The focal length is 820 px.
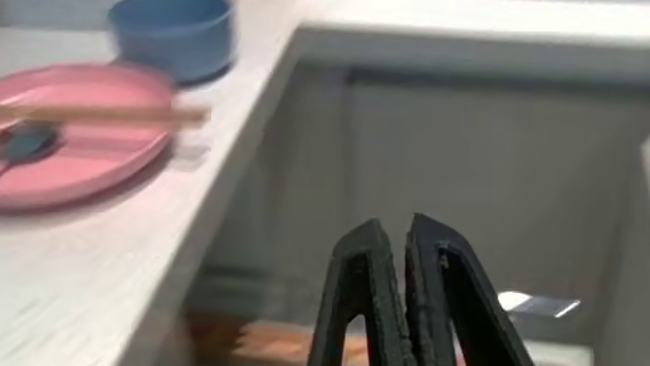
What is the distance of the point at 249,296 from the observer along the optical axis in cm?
97.9

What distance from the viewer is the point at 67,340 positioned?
46.5 centimetres

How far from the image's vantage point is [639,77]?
2.728 feet

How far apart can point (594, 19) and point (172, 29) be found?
1.358ft

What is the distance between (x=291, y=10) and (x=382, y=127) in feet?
0.522

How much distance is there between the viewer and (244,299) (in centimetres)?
98.0

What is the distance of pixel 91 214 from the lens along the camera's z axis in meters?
0.574

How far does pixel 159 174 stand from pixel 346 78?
32.7 cm

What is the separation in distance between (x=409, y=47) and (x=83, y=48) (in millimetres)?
324

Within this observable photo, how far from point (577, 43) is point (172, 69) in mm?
389

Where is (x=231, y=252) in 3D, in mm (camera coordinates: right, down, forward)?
(-110, 82, 962)

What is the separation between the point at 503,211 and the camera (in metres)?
0.951

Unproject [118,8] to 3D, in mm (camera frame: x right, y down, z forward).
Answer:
(-189, -158, 768)

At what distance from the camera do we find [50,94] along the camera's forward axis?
702mm

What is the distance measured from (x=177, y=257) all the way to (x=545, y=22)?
479 millimetres

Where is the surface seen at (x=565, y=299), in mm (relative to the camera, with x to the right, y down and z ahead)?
(297, 145, 1000)

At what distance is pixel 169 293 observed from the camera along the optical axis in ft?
1.724

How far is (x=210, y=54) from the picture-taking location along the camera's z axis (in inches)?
29.12
